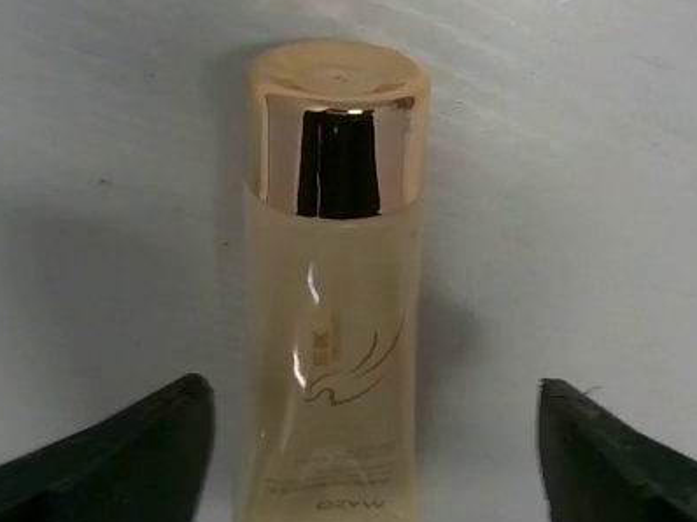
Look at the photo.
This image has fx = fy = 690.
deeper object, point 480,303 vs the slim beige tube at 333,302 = point 480,303
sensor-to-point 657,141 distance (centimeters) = 15
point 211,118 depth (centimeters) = 14
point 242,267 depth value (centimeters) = 16
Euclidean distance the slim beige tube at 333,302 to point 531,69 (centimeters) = 6
